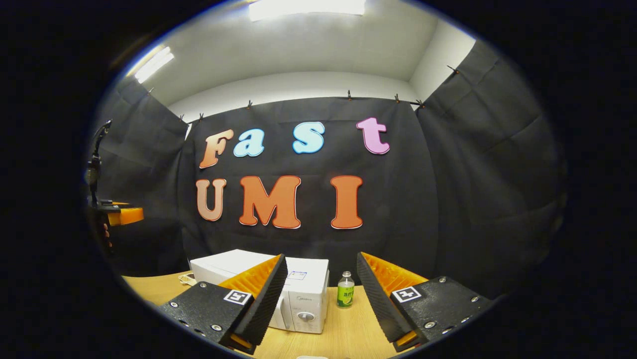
Prompt: Estimate the camera's range to the surface at x=356, y=231.
Response: 69.9 centimetres

Prompt: what's the gap in depth from the surface at x=414, y=190 to the surface at x=361, y=108
Response: 16.0 centimetres

Prompt: How far is it from the surface at x=375, y=78 over to the surface at x=361, y=108?
Response: 134.6 centimetres

Prompt: Along the viewing direction, how far away is the surface at x=196, y=196?
Response: 79.0 centimetres

Prompt: distance from camera to the surface at x=416, y=191?
Response: 71.6 centimetres

Prompt: Please compare the surface at x=375, y=78 and the surface at x=367, y=127 and say which is nearer to the camera.
Response: The surface at x=367, y=127

Prompt: Estimate, in the real 3D scene, the distance from the surface at x=367, y=127 to the surface at x=196, y=196.
Response: 116.8 centimetres

